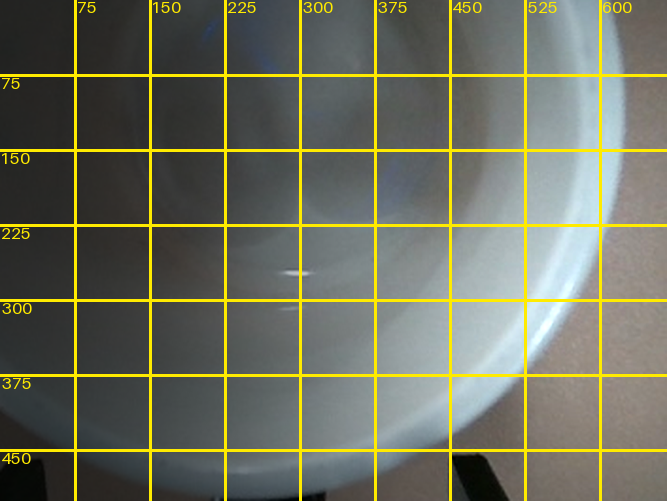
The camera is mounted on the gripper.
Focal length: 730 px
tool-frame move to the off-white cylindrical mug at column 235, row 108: left: 0.004 metres, up: 0.081 metres and forward: 0.021 metres
